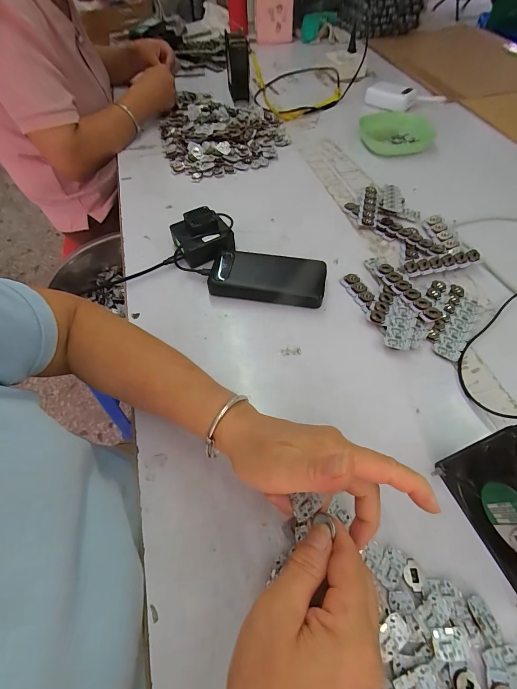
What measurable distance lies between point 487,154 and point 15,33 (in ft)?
2.69

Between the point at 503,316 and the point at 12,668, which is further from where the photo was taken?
the point at 503,316

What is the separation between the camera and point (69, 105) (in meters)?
0.57

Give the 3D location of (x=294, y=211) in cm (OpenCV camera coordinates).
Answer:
(6.3, -23.1, 54.4)

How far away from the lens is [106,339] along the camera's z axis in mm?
280

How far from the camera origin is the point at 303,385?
1.197 ft

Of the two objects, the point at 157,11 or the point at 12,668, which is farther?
the point at 157,11

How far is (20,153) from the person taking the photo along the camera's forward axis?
2.211 feet

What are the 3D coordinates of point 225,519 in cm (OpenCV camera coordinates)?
(-3.0, 16.2, 29.0)

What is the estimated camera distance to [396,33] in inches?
47.03

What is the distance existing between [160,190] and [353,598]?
63.0 centimetres

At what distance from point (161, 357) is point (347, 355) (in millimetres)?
219

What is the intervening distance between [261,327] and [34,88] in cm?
55.1

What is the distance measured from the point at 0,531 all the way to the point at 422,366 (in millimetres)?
399

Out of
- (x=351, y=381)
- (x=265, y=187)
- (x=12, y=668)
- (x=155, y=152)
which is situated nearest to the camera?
(x=12, y=668)

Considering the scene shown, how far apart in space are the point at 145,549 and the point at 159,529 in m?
0.02

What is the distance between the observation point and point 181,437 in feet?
1.10

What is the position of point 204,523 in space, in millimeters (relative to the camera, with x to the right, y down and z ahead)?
(-50, 165, 289)

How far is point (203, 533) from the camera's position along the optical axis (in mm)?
285

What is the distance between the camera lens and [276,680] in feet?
0.49

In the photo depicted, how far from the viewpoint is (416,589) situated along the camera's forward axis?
0.833 ft

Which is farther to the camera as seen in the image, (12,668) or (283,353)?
(283,353)

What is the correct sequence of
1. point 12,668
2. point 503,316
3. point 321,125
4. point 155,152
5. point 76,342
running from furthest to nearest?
1. point 321,125
2. point 155,152
3. point 503,316
4. point 76,342
5. point 12,668
